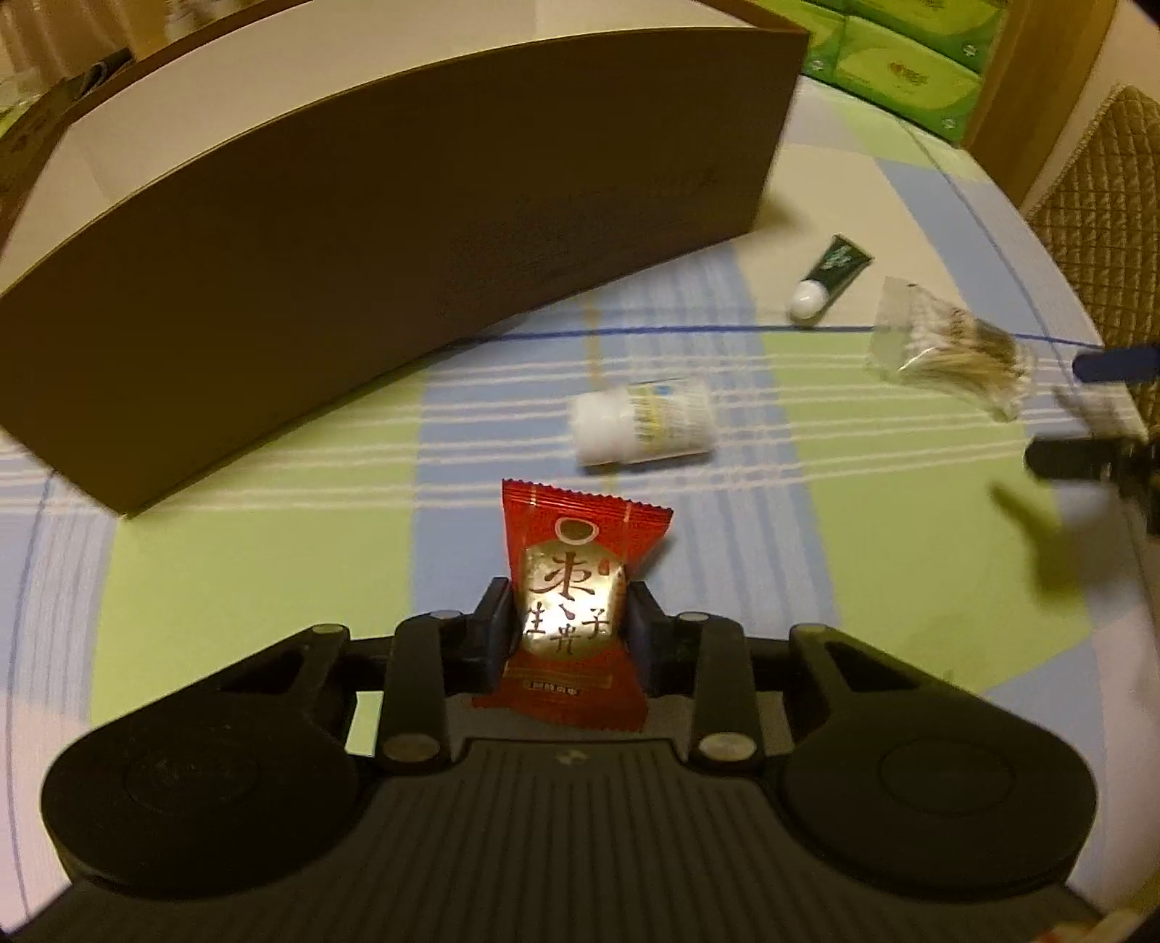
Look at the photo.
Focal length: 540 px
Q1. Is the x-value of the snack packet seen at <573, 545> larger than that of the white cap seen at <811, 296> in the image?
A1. no

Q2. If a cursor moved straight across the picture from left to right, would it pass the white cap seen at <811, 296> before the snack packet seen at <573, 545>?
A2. no

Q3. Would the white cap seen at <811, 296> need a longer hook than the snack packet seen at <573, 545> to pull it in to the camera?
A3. yes

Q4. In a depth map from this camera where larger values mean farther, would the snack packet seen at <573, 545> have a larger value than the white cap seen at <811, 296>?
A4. no

